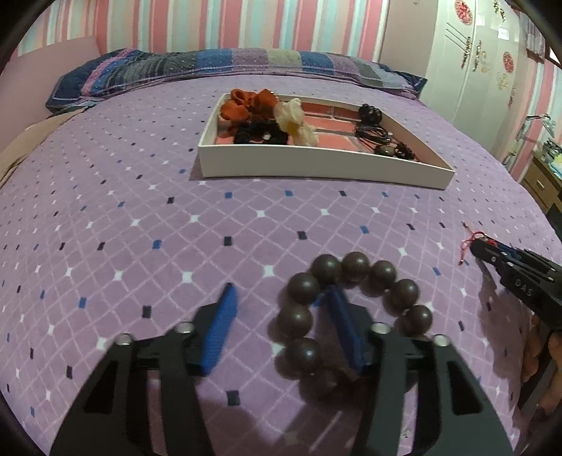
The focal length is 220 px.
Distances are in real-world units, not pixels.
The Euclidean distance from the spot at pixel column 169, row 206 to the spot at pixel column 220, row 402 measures 6.0 in.
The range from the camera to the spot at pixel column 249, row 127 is 9.7 in.
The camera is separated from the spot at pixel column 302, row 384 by 3.4 in.
